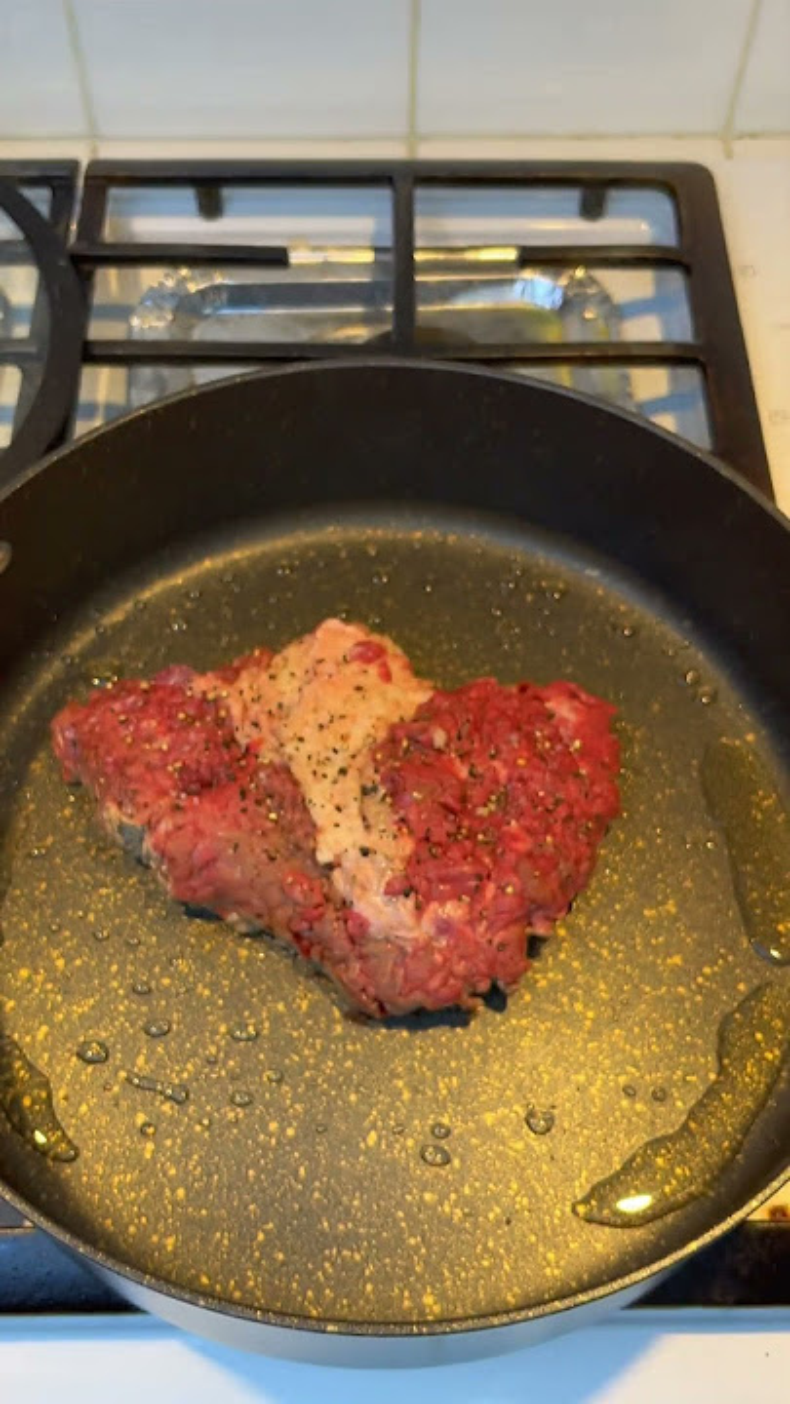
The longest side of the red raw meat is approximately 16 centimeters.
